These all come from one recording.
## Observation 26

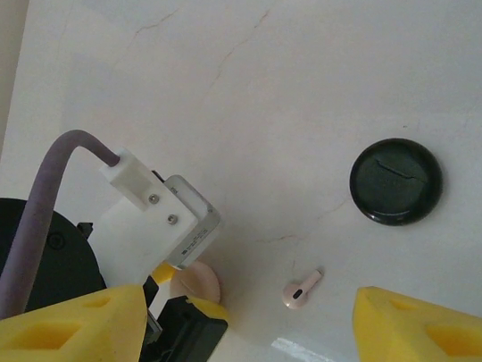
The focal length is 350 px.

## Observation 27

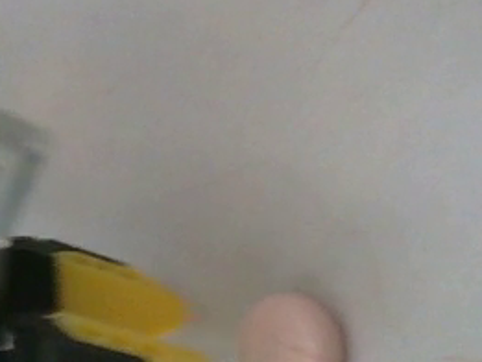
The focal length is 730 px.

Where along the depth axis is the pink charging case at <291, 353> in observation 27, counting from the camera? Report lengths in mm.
about 294 mm
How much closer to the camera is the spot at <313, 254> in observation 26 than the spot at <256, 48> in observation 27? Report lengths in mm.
118 mm
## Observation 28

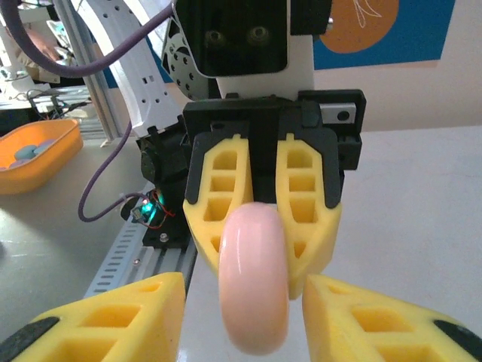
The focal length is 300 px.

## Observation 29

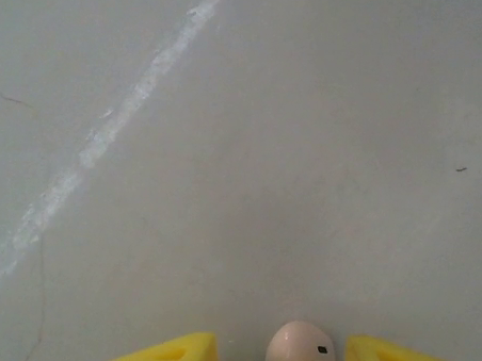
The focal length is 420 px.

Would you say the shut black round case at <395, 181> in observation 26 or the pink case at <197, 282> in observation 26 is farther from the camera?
the pink case
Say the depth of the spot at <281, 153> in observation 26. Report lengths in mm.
about 260 mm
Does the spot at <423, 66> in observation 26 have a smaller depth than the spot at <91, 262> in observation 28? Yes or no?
yes
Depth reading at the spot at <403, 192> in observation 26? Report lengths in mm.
about 185 mm
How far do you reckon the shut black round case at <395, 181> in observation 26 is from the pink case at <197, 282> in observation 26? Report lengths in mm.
about 168 mm
